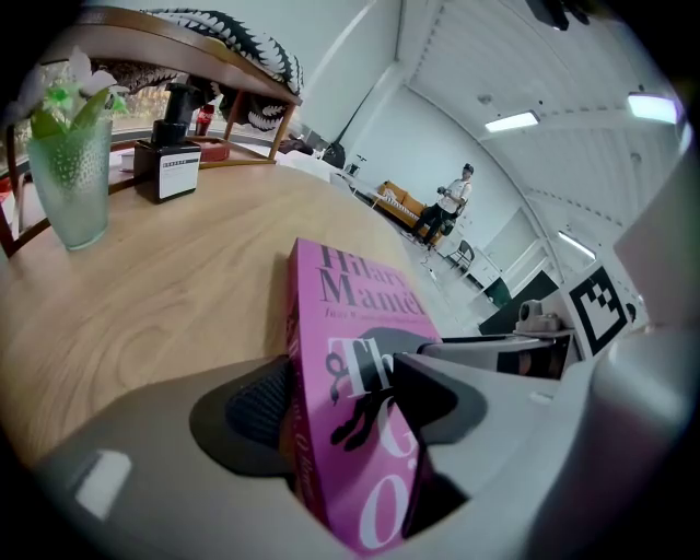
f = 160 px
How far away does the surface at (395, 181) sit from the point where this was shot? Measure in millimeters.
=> 3437
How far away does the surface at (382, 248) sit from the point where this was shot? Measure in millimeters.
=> 361
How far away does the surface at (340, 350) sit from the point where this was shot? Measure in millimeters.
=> 97
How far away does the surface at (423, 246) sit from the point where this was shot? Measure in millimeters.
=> 3335
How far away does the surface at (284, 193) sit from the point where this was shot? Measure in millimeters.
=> 318
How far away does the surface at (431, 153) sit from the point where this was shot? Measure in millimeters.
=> 2944
